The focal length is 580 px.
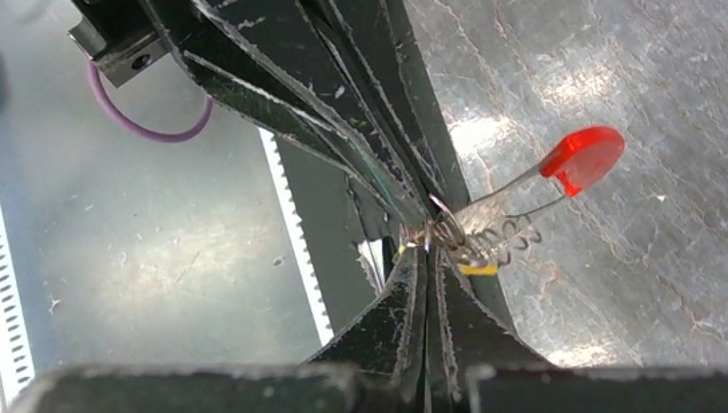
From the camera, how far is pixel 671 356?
0.354 metres

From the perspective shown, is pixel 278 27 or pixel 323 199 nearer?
pixel 278 27

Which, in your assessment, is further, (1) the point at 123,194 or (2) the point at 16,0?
(2) the point at 16,0

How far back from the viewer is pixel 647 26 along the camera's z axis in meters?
0.363

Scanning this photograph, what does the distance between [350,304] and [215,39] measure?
1.088 feet

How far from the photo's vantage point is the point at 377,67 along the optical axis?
13.4 centimetres

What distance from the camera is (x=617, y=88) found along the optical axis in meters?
0.372

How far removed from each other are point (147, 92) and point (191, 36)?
454 mm

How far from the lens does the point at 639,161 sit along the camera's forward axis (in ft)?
1.196

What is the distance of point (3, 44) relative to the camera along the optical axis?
0.671m

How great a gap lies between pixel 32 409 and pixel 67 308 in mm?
645

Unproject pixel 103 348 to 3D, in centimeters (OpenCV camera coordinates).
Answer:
(-24.7, 13.6, 58.8)

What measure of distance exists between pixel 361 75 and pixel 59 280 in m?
0.581

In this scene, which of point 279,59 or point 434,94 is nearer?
point 279,59

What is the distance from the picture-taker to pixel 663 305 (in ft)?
1.169

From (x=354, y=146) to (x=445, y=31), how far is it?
317mm

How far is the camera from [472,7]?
0.422 meters

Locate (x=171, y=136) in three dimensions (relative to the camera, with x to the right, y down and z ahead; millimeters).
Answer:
(-173, -64, 548)

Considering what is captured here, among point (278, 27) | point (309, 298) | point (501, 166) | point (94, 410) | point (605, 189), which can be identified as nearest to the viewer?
point (94, 410)

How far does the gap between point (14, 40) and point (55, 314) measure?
29.9cm

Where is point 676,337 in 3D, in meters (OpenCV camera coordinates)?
(0.203, 0.085, 0.353)

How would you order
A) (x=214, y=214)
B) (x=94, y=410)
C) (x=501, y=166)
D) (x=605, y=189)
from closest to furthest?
(x=94, y=410) < (x=605, y=189) < (x=501, y=166) < (x=214, y=214)

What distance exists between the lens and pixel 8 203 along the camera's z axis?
66.0 cm
